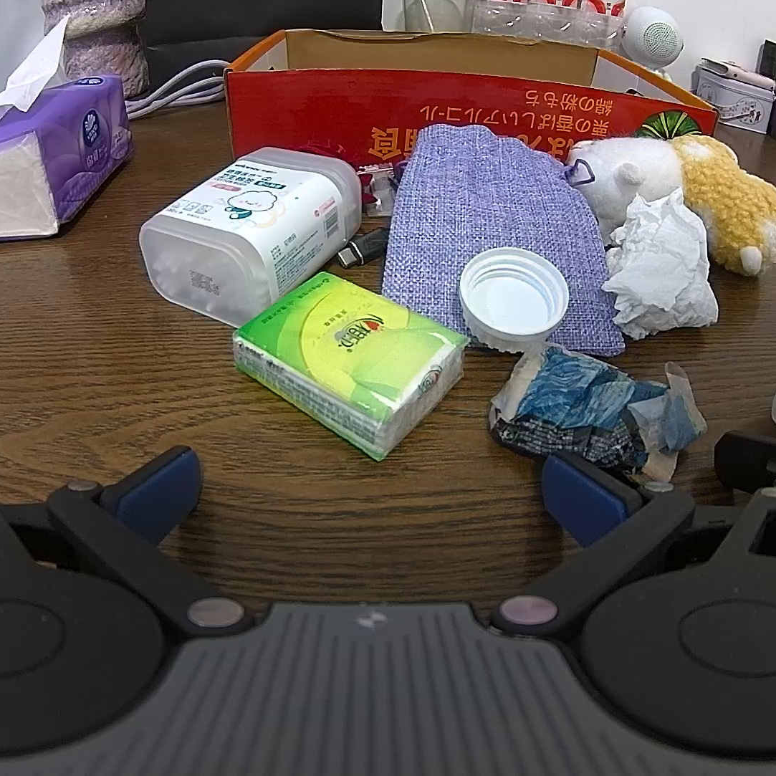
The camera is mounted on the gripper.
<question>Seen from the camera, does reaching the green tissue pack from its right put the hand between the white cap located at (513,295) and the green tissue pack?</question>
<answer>yes</answer>
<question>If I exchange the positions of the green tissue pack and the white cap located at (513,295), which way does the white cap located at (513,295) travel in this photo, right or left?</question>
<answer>left</answer>
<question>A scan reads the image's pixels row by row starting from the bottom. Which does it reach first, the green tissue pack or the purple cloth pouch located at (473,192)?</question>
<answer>the green tissue pack</answer>
